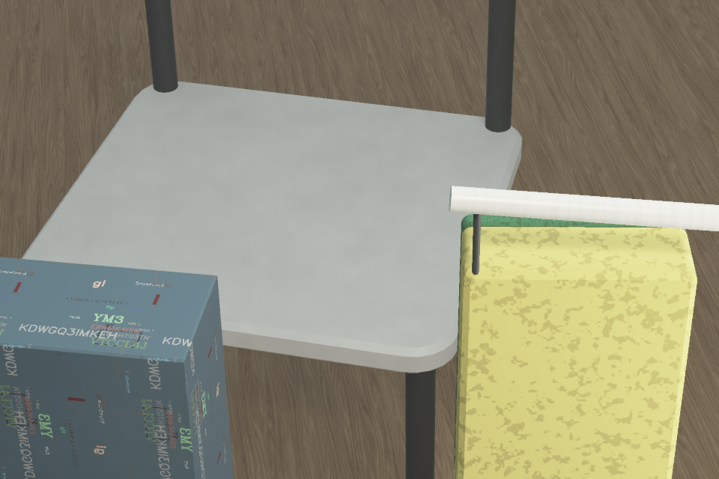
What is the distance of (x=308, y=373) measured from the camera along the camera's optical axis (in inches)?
88.41

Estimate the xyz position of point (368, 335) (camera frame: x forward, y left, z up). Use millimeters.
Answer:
(1571, -8, -88)

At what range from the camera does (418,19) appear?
3033mm

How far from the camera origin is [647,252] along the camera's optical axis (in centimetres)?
53.0

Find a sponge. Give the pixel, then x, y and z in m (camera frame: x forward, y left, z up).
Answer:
[571,349], at (0.538, -0.066, -0.034)

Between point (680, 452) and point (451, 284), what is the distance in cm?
60.8

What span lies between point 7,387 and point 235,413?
156.4 cm

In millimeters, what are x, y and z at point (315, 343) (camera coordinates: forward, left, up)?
(1573, 40, -95)

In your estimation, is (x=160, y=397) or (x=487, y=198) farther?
(x=160, y=397)

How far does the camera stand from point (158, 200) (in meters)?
1.756

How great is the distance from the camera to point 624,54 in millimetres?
2921

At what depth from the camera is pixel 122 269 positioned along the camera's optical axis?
654 mm

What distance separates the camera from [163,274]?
650mm

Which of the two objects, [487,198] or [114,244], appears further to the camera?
[114,244]

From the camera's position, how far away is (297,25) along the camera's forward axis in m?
3.022

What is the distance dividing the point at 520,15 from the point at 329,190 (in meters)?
1.356

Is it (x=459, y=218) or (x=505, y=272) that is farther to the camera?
(x=459, y=218)

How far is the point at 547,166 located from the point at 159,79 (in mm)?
882
